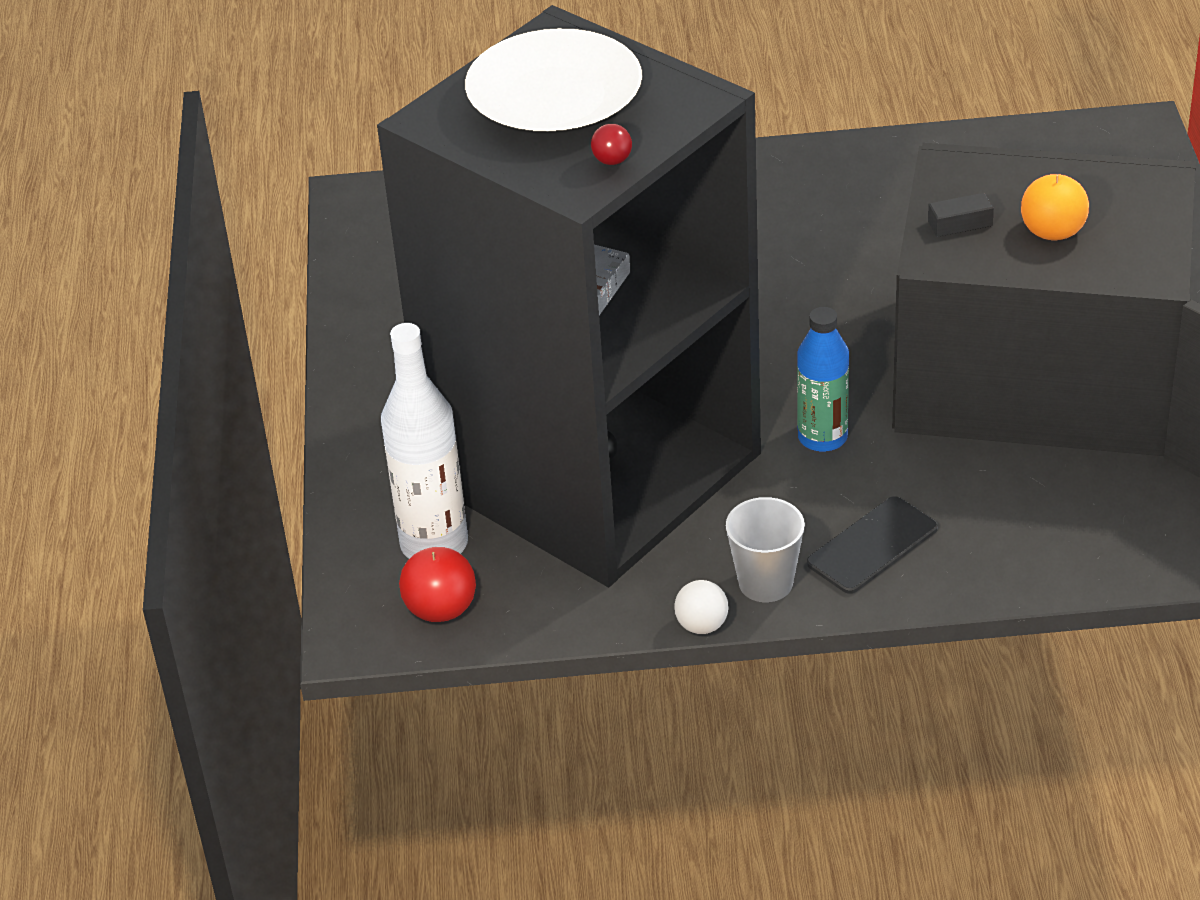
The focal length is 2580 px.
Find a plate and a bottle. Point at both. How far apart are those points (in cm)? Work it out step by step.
Plate: at (553, 79), depth ≈ 262.6 cm
Bottle: at (823, 384), depth ≈ 286.1 cm
Gap in the image plane ≈ 42.3 cm
Depth gap = 286.1 - 262.6 = 23.5 cm
Total distance = sqrt(gap in the image plane^2 + depth gap^2) = sqrt(42.3^2 + 23.5^2) = 48.4 cm
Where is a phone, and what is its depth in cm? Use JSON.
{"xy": [872, 544], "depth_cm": 280.6}
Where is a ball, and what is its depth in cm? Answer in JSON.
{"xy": [611, 144], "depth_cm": 249.3}
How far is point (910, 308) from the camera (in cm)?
281.9
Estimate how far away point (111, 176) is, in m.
4.809
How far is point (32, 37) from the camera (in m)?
5.168
